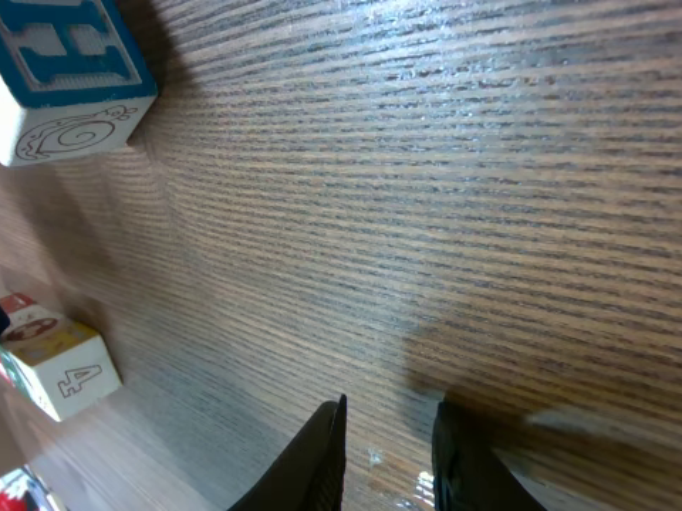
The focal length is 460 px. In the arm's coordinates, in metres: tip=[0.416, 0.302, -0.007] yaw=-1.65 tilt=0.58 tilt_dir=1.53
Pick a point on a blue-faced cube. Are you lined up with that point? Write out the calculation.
Blue-faced cube: pixel (50, 77)
Spot straight below the gripper: (411, 400)
Gap right in the picture ≈ -0.076 m
Gap up in the picture ≈ 0.064 m
Picture right, in the arm's axes = (cos(yaw), sin(yaw)) = (cos(-1.65), sin(-1.65)) = (-0.079, -0.997)
Picture up, in the arm's axes = (-sin(yaw), cos(yaw)) = (0.997, -0.079)
Move = gap right × picture right + gap up × picture up = -0.076 × (-0.079, -0.997) + 0.064 × (0.997, -0.079) = (0.070, 0.071) m
New position = tip + move = (0.416, 0.302) + (0.070, 0.071) = (0.486, 0.373) m
Length of the move = √(0.070² + 0.071²) = 0.100 m
Lined up (within 0.02 m)? 0.100 ≥ 0.02, so no
